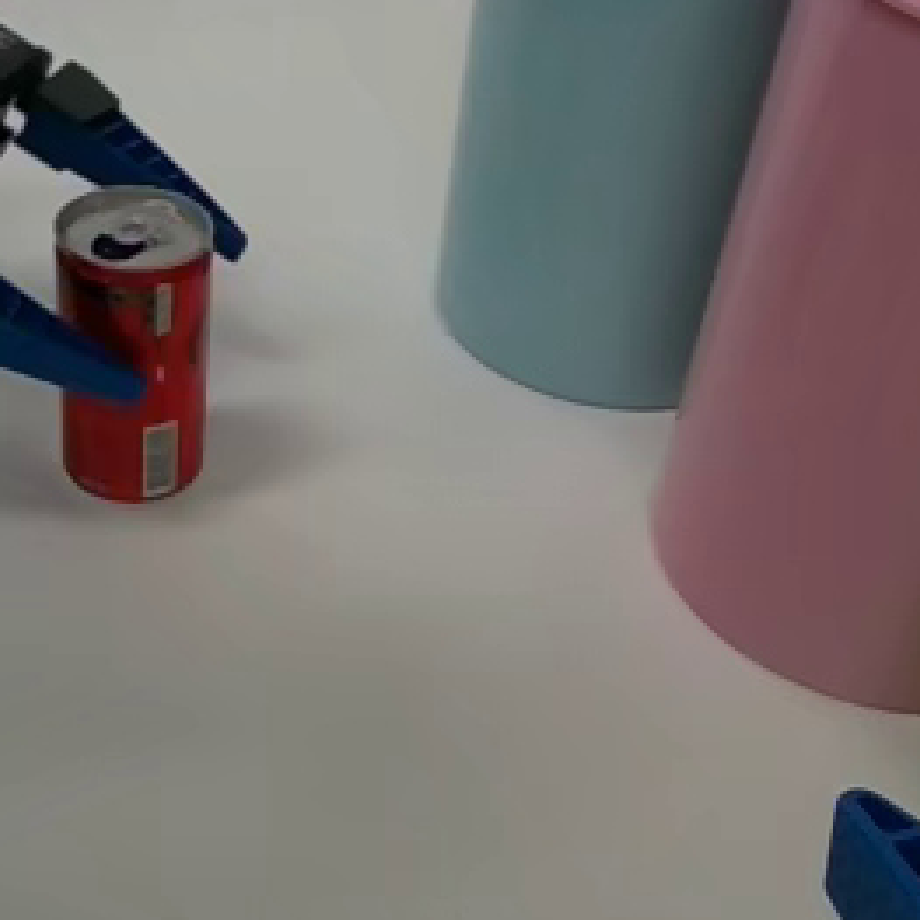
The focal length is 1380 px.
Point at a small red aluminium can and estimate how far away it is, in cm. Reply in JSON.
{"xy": [145, 281], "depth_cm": 41.8}
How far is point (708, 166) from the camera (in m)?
0.476
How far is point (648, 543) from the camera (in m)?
0.482
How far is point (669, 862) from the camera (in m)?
0.376
